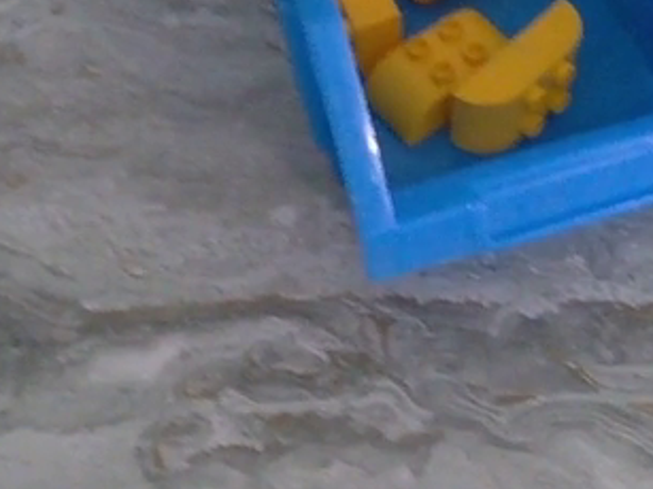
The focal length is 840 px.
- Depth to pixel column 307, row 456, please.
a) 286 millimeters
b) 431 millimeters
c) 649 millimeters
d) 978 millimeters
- a
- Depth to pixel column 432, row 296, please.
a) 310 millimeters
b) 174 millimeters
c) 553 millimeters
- a
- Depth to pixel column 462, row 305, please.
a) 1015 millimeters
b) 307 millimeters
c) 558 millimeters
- b
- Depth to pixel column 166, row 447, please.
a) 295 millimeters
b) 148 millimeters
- a
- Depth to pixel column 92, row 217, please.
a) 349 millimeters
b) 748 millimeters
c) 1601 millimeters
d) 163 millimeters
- a
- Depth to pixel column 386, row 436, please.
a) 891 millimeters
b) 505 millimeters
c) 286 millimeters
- c
